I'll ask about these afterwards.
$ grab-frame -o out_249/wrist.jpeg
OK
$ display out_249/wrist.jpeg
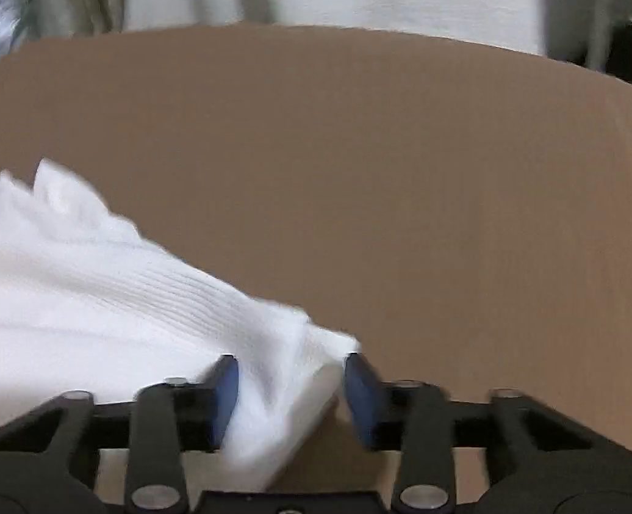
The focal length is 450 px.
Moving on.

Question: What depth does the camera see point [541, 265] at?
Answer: About 8.7 inches.

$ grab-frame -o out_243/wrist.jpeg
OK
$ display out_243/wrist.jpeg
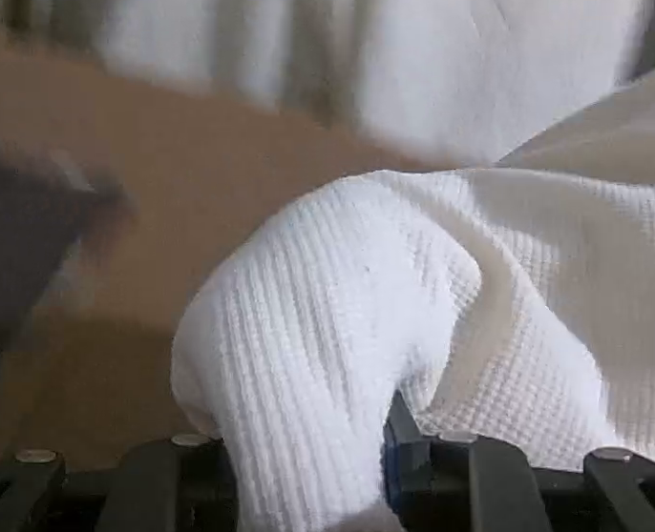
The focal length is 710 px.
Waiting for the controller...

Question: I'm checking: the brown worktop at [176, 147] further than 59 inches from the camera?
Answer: No.

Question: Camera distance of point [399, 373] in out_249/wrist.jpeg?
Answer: Somewhere near 7.2 inches.

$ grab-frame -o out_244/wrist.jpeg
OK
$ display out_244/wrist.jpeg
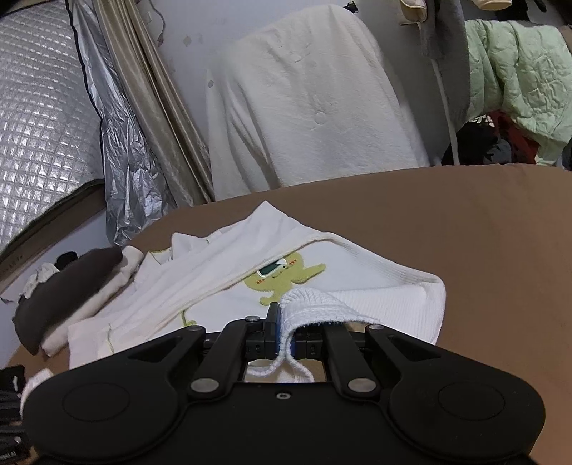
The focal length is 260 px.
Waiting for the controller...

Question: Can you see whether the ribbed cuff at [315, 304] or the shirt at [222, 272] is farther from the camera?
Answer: The shirt is further.

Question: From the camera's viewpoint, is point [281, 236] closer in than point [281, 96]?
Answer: Yes.

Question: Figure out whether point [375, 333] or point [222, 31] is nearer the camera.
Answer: Going with point [375, 333].

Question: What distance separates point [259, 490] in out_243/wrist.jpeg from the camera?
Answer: Estimated at 4.0 inches.

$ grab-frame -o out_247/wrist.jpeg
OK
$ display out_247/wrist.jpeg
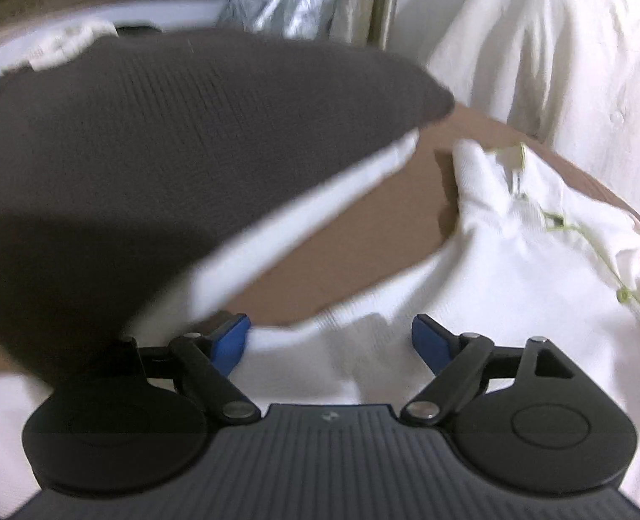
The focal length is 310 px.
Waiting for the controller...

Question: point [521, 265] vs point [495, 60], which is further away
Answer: I'd go with point [495, 60].

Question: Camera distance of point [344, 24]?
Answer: Around 31.1 inches.

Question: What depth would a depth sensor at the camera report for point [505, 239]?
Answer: 10.4 inches from the camera.

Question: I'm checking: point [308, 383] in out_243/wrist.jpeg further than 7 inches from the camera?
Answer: No.

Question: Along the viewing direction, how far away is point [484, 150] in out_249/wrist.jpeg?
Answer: Roughly 11.9 inches from the viewpoint.

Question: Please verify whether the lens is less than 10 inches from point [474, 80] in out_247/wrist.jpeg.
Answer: No.

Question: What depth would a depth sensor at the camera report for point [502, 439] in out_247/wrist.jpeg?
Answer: 1.9 inches, roughly.

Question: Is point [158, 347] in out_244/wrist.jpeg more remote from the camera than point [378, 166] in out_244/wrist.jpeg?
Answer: No.

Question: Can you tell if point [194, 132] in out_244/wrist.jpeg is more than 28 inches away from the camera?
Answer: Yes.

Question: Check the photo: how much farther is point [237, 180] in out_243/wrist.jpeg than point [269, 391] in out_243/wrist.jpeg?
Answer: Point [237, 180] in out_243/wrist.jpeg is farther by 26.4 inches.

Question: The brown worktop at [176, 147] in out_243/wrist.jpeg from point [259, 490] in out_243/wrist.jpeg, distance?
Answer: Just about 29.3 inches.

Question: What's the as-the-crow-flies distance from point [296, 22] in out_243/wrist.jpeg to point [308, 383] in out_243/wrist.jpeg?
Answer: Estimated: 35.7 inches.

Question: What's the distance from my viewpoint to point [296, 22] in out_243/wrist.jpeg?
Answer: Somewhere near 37.2 inches.

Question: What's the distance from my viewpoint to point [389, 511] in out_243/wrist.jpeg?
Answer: Estimated at 4.2 inches.

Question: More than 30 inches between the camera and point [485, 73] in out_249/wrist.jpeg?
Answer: No.

